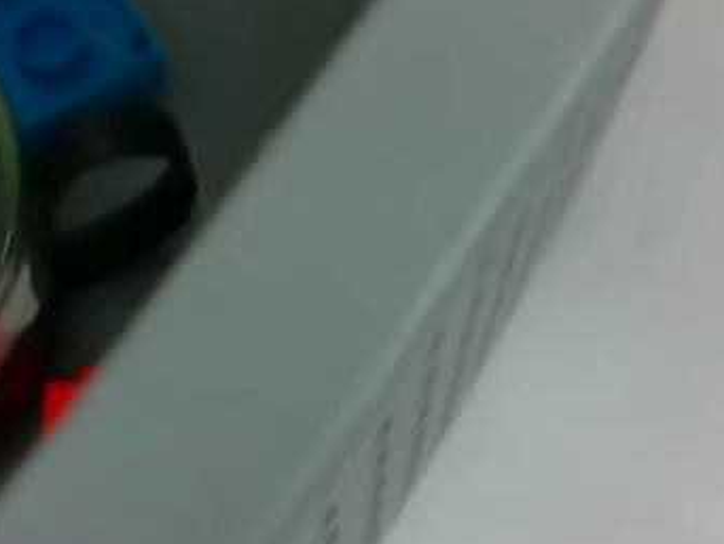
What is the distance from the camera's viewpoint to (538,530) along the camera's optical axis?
8.33 inches

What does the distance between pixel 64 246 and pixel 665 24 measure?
0.394ft

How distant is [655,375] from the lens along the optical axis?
22.3 centimetres

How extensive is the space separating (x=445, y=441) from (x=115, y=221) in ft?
0.22

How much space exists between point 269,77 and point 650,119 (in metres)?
0.07

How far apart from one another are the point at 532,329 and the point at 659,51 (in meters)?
0.06

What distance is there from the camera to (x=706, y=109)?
244 millimetres

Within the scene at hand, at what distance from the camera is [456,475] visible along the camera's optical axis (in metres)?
0.21

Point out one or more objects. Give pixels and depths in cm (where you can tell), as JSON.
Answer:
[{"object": "blue brick", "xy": [51, 37], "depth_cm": 22.4}, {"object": "black ring", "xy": [115, 189]}]

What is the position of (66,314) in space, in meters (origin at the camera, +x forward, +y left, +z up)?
(0.214, 0.050, -0.007)

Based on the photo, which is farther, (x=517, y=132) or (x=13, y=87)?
(x=13, y=87)

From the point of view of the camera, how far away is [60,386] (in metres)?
0.20

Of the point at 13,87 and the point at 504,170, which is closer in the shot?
the point at 504,170

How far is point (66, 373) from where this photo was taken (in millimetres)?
211

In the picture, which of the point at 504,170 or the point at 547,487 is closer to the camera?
the point at 504,170

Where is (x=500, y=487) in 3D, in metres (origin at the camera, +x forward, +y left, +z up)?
(0.214, -0.023, -0.036)

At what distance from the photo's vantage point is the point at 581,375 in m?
0.22

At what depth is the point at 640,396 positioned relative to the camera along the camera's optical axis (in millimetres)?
221
